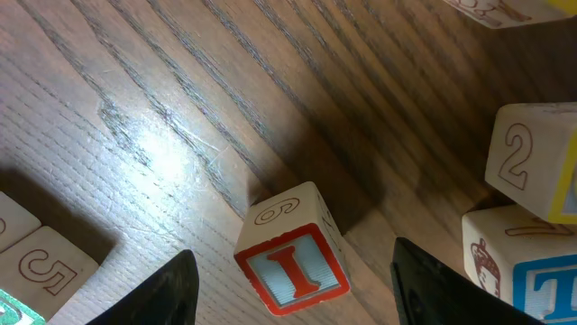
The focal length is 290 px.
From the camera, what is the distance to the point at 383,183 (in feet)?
0.375

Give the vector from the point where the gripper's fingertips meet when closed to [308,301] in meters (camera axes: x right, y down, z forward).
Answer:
(0.008, 0.012, 0.003)

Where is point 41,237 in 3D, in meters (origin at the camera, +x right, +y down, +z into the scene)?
(-0.104, 0.032, 0.123)

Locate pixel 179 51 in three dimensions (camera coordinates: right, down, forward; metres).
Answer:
(-0.037, -0.038, 0.102)

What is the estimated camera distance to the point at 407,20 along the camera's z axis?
9.5cm

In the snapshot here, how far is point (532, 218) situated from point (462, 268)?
0.120ft

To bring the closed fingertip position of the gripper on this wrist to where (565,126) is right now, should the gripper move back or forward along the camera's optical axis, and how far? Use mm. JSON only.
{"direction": "back", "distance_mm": 19}

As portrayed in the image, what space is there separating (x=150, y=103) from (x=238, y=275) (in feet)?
0.271

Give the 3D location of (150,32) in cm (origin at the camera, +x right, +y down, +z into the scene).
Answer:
(-4.7, -4.4, 10.0)

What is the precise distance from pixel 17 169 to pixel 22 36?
0.054 metres

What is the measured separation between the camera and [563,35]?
0.308ft

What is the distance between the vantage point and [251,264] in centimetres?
9.3

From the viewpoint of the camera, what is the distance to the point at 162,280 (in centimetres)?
7.3

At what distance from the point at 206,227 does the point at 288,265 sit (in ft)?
0.157

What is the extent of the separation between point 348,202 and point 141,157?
8.5 centimetres

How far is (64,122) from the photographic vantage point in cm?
11.2

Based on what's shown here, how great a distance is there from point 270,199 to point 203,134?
3.6cm

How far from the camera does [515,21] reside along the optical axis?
81mm

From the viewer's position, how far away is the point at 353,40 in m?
0.098

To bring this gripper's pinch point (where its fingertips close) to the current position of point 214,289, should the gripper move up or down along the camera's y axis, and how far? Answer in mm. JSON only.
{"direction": "down", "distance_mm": 25}

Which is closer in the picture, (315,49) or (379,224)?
(315,49)

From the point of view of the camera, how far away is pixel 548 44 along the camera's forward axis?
0.312 ft

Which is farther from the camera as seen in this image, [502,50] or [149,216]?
[149,216]

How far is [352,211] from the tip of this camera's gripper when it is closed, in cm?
3.9

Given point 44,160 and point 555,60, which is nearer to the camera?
point 555,60
